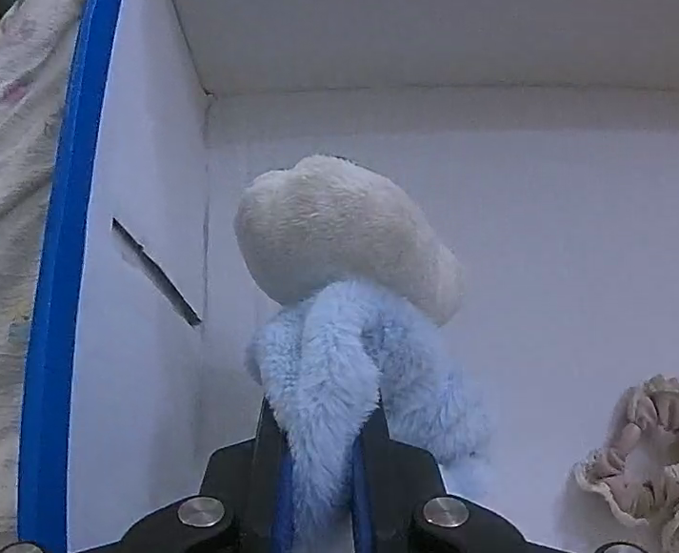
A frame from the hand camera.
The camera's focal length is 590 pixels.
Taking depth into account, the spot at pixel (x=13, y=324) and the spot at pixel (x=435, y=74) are 8.7 in apart.
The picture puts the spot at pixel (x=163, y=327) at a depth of 6.7 in.
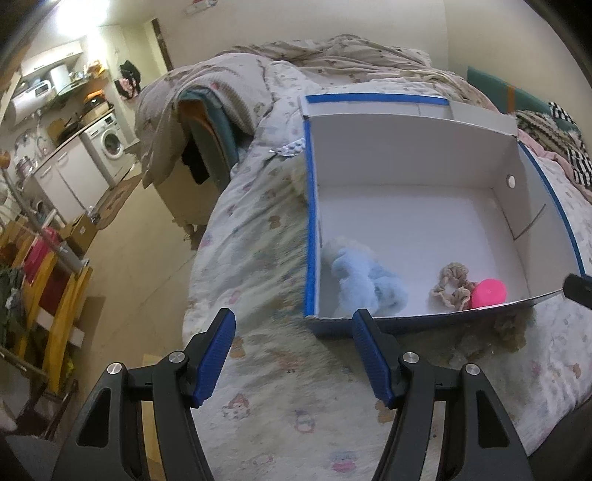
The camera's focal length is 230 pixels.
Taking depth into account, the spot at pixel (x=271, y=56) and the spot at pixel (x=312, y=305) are 61.0 in apart.
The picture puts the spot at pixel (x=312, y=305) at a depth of 5.6 in.
